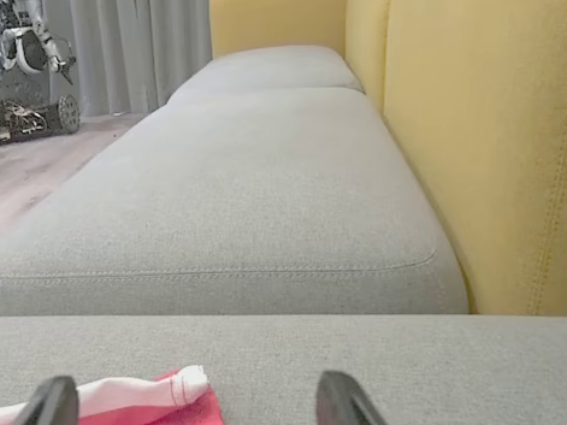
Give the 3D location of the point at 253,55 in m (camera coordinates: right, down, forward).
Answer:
(-0.133, -0.614, 2.581)

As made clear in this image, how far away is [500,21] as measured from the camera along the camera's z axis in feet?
2.123

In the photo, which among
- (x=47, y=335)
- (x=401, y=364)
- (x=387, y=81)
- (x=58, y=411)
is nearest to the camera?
(x=58, y=411)

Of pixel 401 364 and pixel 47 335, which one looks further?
pixel 47 335

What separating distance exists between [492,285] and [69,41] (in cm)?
365.4

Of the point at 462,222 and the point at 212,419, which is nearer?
the point at 212,419

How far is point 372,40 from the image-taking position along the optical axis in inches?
68.85

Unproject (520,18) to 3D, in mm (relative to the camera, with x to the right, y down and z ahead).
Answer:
(202, -162, 596)

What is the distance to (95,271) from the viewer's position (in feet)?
2.025

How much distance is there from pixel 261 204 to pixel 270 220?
1.62 inches

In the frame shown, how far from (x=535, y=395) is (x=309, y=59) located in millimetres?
2035

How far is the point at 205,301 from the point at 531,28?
0.367 meters

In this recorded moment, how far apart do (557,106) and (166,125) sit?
2.664 ft

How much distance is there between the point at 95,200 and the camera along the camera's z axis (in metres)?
0.758

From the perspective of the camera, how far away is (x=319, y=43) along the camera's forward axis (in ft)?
9.376

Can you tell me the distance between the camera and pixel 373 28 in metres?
1.768

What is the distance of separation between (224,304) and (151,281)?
82mm

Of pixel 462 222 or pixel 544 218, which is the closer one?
pixel 544 218

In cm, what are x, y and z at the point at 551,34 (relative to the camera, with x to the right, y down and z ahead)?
(20.6, -13.4, 53.6)

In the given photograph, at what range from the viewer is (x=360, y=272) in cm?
60.8

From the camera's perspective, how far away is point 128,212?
2.317ft

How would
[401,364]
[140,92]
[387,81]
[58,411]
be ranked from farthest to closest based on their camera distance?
[140,92] > [387,81] > [401,364] > [58,411]

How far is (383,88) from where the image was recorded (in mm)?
1603
